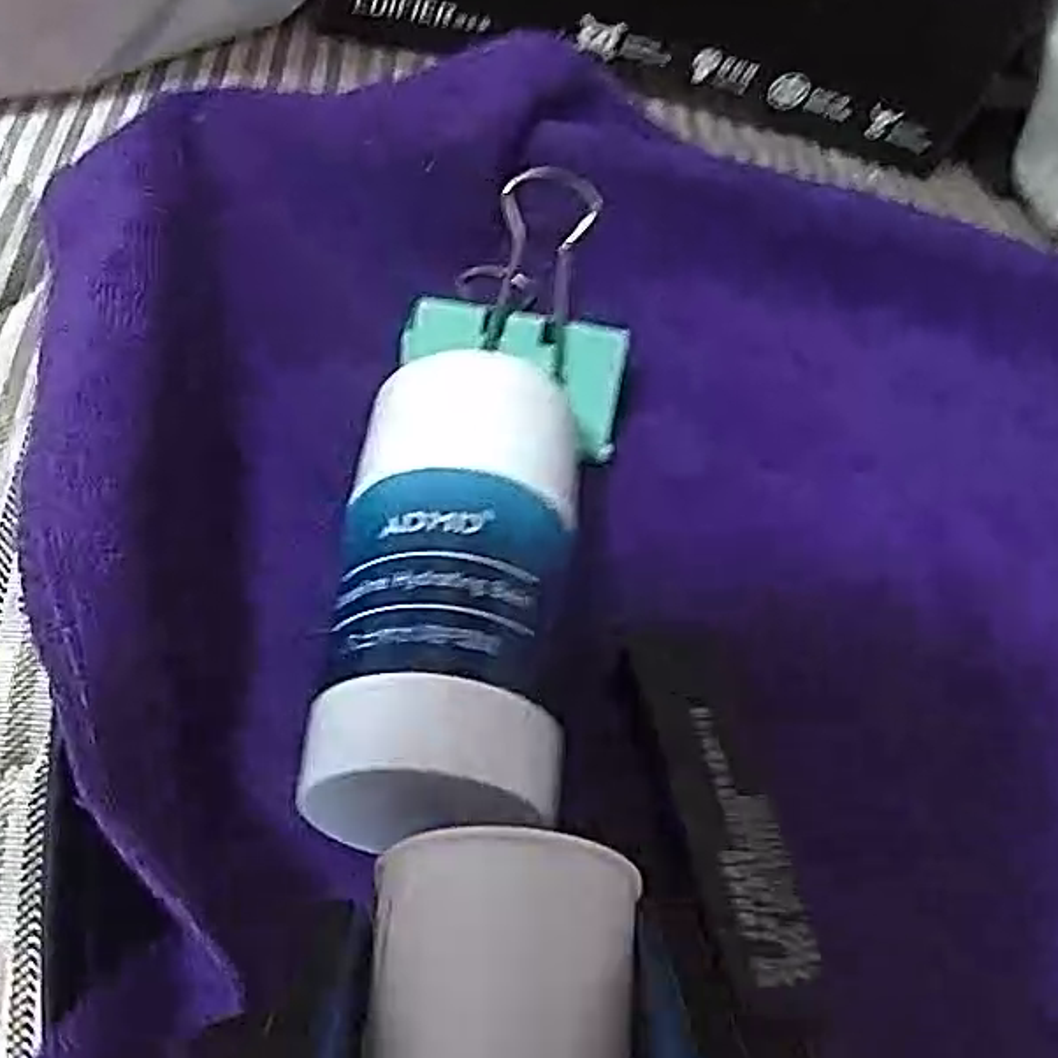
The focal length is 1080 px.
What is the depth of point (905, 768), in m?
0.194
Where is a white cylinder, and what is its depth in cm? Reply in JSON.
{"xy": [427, 724], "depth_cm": 13.8}
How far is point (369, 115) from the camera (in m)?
0.202
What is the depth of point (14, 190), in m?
0.220
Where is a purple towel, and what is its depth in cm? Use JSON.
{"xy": [867, 478], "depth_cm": 23.0}
